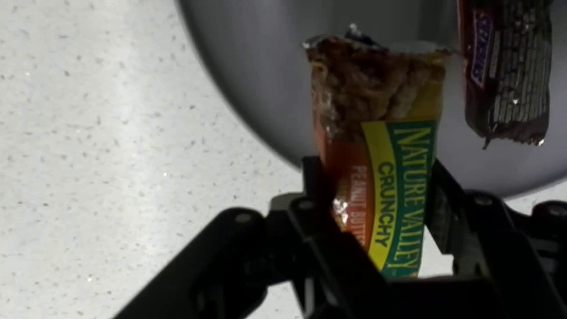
Question: Please tell me the depth of point (61,123) as seen from the camera.
Answer: 20.0 centimeters

Question: What is the depth value of point (102,21)?
Answer: 17.8 centimeters

Question: I'm trying to figure out how much farther back point (378,29) is than point (327,53). Any idea?
Answer: 5.7 centimeters

Question: Roughly how far is point (547,0) from point (61,123) in the actual scene?
Answer: 21.1 centimeters

Question: In the actual world, point (409,30) is how far from point (378,29)?
Answer: 1.4 centimeters

